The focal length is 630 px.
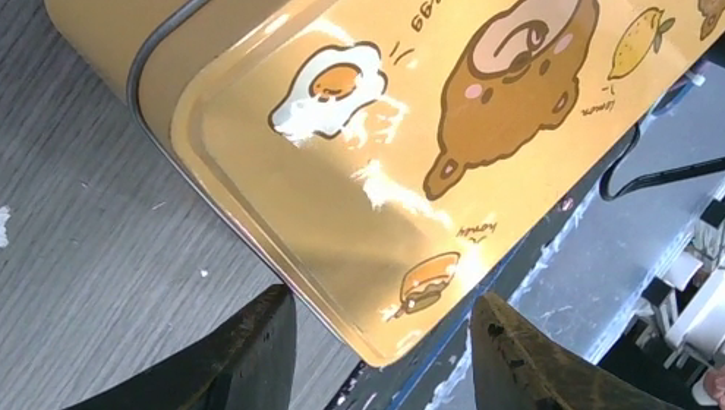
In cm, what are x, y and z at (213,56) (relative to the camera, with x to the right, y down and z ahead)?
(-2.1, -2.1, 9.2)

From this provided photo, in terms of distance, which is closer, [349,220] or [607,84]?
[349,220]

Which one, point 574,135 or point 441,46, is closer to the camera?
point 441,46

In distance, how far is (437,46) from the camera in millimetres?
115

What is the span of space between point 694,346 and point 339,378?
2.730ft

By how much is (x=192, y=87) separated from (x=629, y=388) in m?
0.07

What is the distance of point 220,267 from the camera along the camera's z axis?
193 millimetres

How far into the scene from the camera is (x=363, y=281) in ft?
0.46

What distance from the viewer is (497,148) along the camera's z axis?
147mm

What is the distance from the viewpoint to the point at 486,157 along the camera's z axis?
0.476 feet

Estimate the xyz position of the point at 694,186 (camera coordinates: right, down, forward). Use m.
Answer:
(0.330, -0.018, 0.611)

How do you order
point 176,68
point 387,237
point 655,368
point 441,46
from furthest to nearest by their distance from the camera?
point 655,368
point 387,237
point 441,46
point 176,68

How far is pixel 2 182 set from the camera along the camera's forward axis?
0.434 ft

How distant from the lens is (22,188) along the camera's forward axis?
0.14 meters

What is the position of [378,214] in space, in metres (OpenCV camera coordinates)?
(0.003, 0.002, 0.131)

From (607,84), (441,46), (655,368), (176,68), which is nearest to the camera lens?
(176,68)

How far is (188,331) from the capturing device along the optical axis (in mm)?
199

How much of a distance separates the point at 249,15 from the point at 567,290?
433mm

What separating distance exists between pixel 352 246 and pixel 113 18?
2.38 inches

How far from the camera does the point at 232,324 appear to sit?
116 millimetres

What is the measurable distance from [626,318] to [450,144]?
65.9 centimetres

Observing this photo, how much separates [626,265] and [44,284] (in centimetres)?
54.1

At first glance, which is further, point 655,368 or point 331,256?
point 655,368
